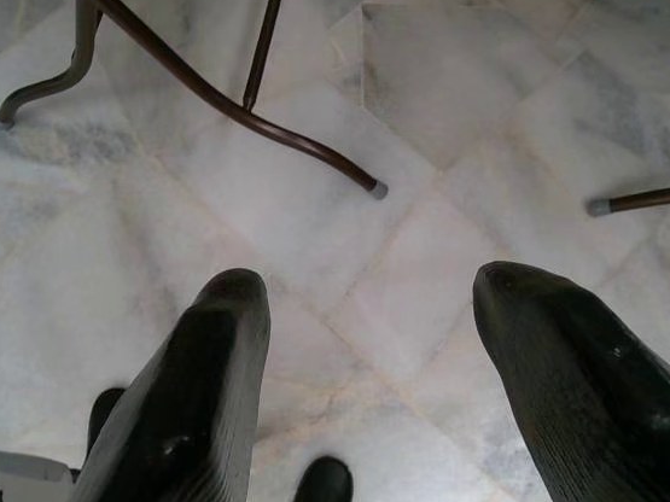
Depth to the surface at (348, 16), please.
85.0 cm
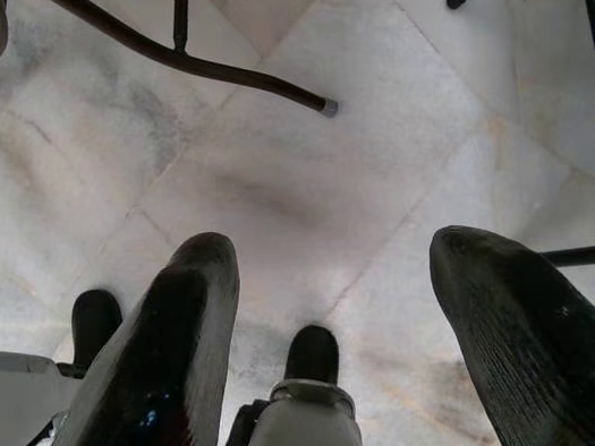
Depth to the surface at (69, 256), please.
66.7 cm
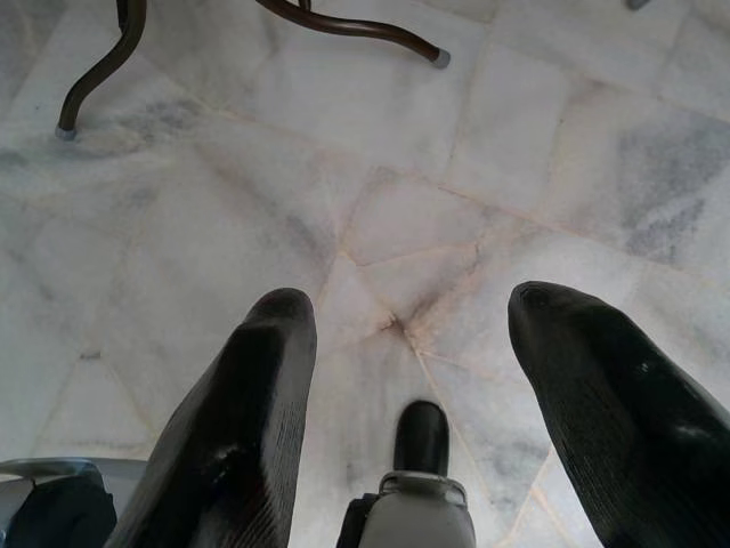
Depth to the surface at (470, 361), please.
64.5 cm
